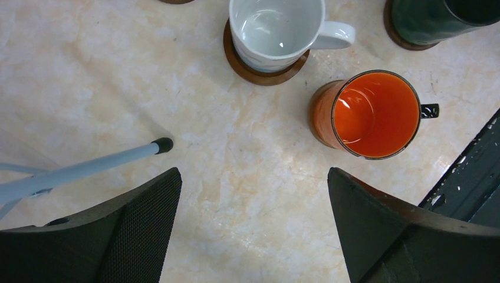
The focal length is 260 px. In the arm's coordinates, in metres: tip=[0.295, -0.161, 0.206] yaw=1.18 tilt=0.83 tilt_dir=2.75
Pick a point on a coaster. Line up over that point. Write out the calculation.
Coaster: pixel (259, 78)
Going straight down, the gripper lands at: (253, 150)
Error right in the image ≈ 0.007 m
Error up in the image ≈ 0.093 m
Image right, in the arm's axes = (cos(yaw), sin(yaw)) = (cos(1.18), sin(1.18)) = (0.381, 0.925)
Image up, in the arm's axes = (-sin(yaw), cos(yaw)) = (-0.925, 0.381)
Move = error right · image right + error up · image up = 0.007 · (0.381, 0.925) + 0.093 · (-0.925, 0.381) = (-0.083, 0.042) m
Target = tip + move = (0.295, -0.161) + (-0.083, 0.042) = (0.212, -0.119) m
Length of the move = √((-0.083)² + 0.042²) = 0.093 m
Lined up before moving (within 0.02 m)? 0.093 ≥ 0.02, so no
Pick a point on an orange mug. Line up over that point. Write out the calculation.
Orange mug: pixel (367, 110)
Going straight down, the gripper lands at: (253, 150)
Error right in the image ≈ 0.145 m
Error up in the image ≈ 0.052 m
Image right, in the arm's axes = (cos(yaw), sin(yaw)) = (cos(1.18), sin(1.18)) = (0.381, 0.925)
Image up, in the arm's axes = (-sin(yaw), cos(yaw)) = (-0.925, 0.381)
Move = error right · image right + error up · image up = 0.145 · (0.381, 0.925) + 0.052 · (-0.925, 0.381) = (0.007, 0.154) m
Target = tip + move = (0.295, -0.161) + (0.007, 0.154) = (0.302, -0.007) m
Length of the move = √(0.007² + 0.154²) = 0.154 m
Lined up before moving (within 0.02 m)? 0.154 ≥ 0.02, so no
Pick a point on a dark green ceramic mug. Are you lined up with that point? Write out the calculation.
Dark green ceramic mug: pixel (426, 22)
Going straight down, the gripper lands at: (253, 150)
Error right in the image ≈ 0.185 m
Error up in the image ≈ 0.143 m
Image right, in the arm's axes = (cos(yaw), sin(yaw)) = (cos(1.18), sin(1.18)) = (0.381, 0.925)
Image up, in the arm's axes = (-sin(yaw), cos(yaw)) = (-0.925, 0.381)
Move = error right · image right + error up · image up = 0.185 · (0.381, 0.925) + 0.143 · (-0.925, 0.381) = (-0.062, 0.226) m
Target = tip + move = (0.295, -0.161) + (-0.062, 0.226) = (0.233, 0.065) m
Length of the move = √((-0.062)² + 0.226²) = 0.234 m
Lined up (within 0.02 m)? 0.234 ≥ 0.02, so no
